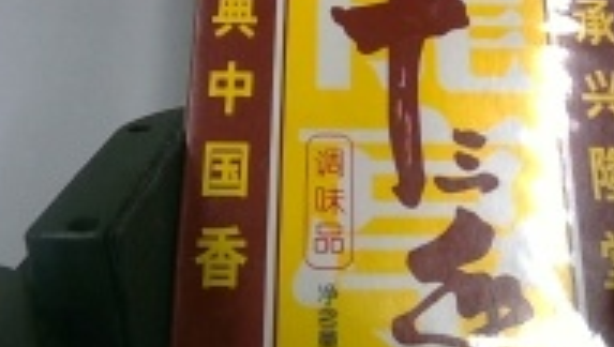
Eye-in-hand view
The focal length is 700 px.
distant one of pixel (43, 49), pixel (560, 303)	pixel (43, 49)
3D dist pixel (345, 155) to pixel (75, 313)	3cm
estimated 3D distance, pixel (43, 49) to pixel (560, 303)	13cm
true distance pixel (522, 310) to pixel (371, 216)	2cm
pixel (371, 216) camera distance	8cm
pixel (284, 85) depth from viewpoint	8cm
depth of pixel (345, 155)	8cm
